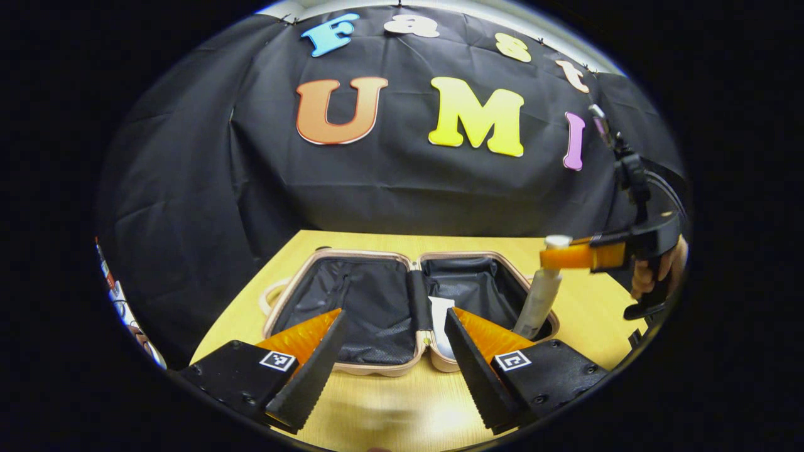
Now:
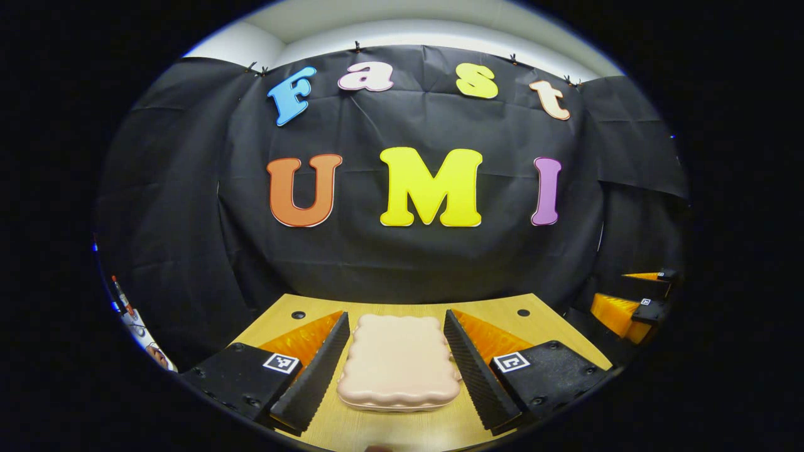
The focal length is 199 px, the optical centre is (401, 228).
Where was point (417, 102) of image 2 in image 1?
[462, 50]
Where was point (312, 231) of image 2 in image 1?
[347, 148]
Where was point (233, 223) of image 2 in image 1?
[245, 149]
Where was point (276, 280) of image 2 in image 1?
[292, 213]
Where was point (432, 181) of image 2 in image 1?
[481, 109]
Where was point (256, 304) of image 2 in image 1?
[261, 251]
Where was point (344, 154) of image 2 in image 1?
[390, 78]
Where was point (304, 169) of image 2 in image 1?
[343, 89]
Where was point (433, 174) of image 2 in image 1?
[482, 104]
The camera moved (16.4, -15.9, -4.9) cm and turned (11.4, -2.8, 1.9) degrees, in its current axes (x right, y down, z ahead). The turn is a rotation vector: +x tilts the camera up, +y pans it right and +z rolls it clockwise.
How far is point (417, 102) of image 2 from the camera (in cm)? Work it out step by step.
In image 1: (462, 50)
Lens distortion: too large to triangulate
Estimated depth ~ 55.2 cm
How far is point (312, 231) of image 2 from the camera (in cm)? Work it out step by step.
In image 1: (347, 148)
Lens distortion: too large to triangulate
Estimated depth ~ 62.3 cm
